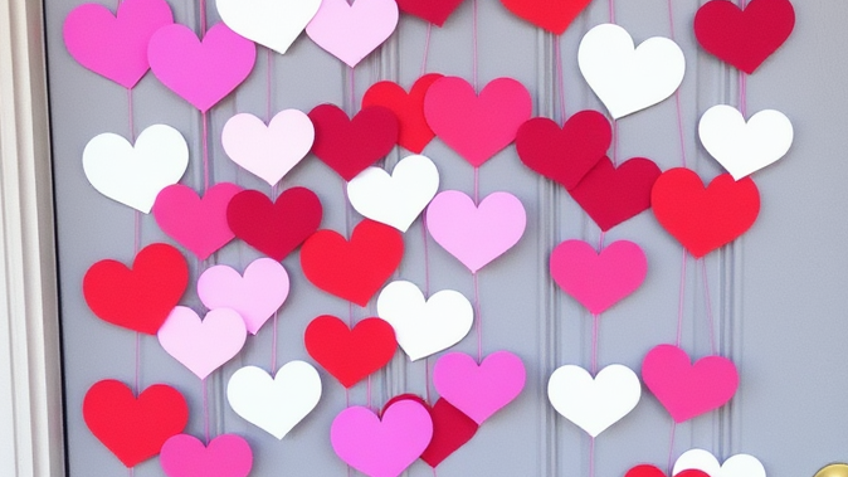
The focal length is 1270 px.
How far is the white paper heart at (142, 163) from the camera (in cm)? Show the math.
Endpoints: (82, 164), (187, 164)
Actual size: about 12.0 cm
Apparent size = 187 - 82 = 105 px
Depth = focal length * actual size / apparent size = 1270 * 12.0 / 105 = 145.1 cm
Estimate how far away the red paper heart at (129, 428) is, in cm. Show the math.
Endpoints: (83, 418), (188, 418)
Actual size: about 12.1 cm
Apparent size = 188 - 83 = 105 px
Depth = focal length * actual size / apparent size = 1270 * 12.1 / 105 = 146.4 cm
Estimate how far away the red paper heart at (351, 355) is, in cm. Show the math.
Endpoints: (304, 346), (398, 346)
Actual size: about 10.7 cm
Apparent size = 398 - 304 = 94 px
Depth = focal length * actual size / apparent size = 1270 * 10.7 / 94 = 144.6 cm
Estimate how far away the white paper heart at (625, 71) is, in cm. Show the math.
Endpoints: (578, 66), (685, 66)
Actual size: about 11.9 cm
Apparent size = 685 - 578 = 107 px
Depth = focal length * actual size / apparent size = 1270 * 11.9 / 107 = 141.2 cm
